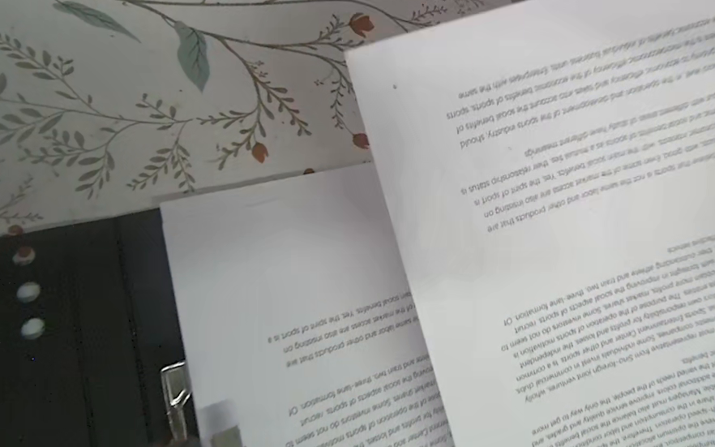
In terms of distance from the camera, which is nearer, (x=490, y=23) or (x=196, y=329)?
(x=490, y=23)

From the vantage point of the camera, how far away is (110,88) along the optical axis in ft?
0.993

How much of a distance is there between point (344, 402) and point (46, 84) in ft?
0.668

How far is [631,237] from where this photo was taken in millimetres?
233

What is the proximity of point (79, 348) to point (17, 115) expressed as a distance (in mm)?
107

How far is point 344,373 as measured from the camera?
287mm

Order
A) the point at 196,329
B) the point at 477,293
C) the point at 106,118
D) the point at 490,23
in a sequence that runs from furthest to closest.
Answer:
the point at 106,118 → the point at 196,329 → the point at 477,293 → the point at 490,23

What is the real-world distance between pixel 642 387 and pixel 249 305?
0.194 meters

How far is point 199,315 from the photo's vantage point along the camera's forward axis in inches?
11.03

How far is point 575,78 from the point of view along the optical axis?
0.218 metres

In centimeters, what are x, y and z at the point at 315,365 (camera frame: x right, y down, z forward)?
(-1.7, 6.3, 28.5)

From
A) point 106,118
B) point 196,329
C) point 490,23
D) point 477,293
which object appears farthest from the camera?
point 106,118

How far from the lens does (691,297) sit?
0.238 m

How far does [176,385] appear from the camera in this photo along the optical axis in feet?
0.875

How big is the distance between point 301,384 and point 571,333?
13.0 cm

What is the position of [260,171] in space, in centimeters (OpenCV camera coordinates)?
(-4.9, -2.7, 30.8)

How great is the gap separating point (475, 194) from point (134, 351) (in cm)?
16.4

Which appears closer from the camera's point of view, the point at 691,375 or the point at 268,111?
the point at 691,375

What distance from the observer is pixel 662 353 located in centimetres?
24.6

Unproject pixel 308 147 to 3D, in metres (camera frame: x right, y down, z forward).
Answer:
(-0.025, -0.041, 0.316)

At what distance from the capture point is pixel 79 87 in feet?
0.985

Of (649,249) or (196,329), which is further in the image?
(196,329)
